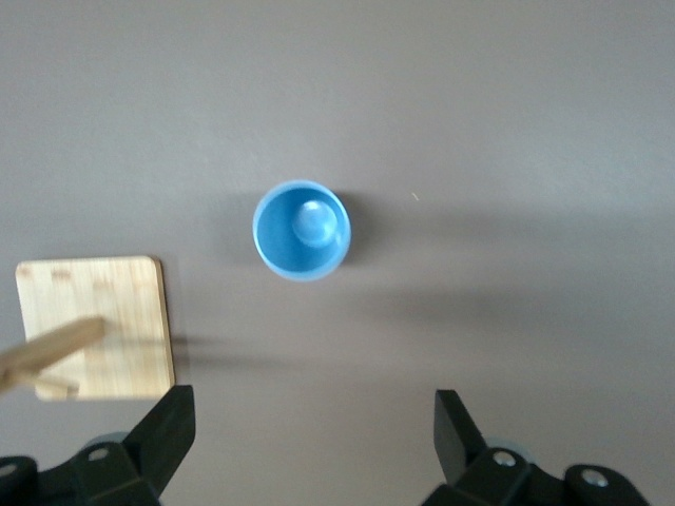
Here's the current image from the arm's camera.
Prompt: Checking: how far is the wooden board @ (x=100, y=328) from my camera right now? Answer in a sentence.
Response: It's 0.442 m away.

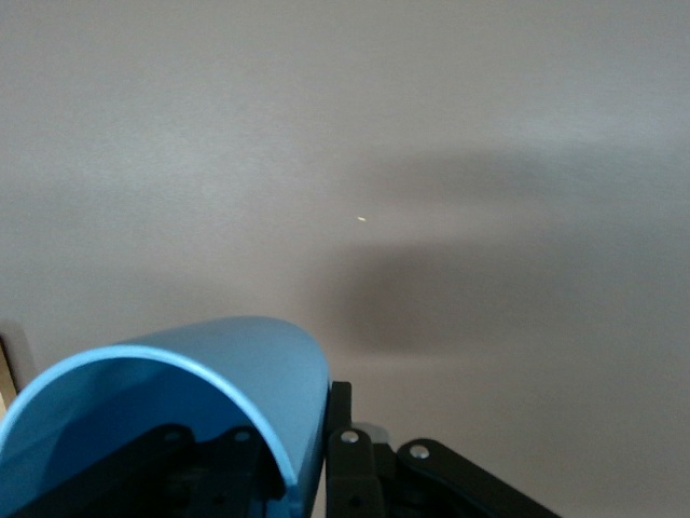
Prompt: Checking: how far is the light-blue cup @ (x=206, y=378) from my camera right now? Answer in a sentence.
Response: It's 0.098 m away.

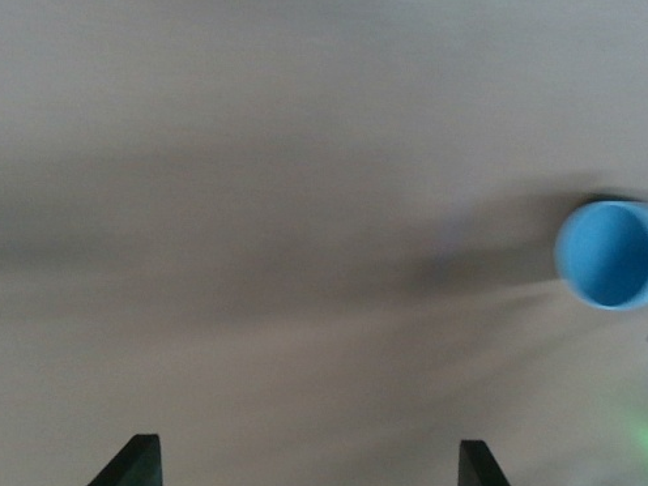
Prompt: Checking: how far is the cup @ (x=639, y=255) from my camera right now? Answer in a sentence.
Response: It's 0.377 m away.

